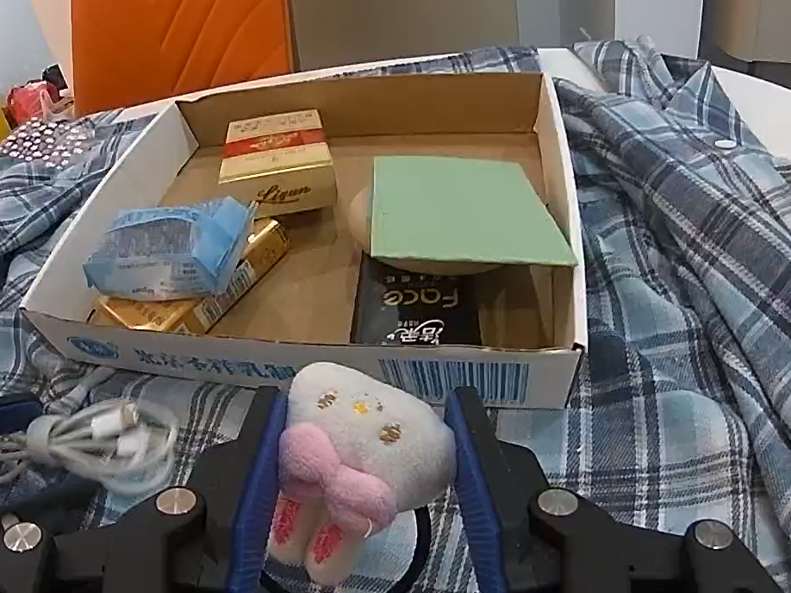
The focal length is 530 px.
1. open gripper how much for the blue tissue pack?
39 millimetres
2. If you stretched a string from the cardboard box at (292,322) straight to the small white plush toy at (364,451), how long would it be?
132 millimetres
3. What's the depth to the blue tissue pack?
214 millimetres
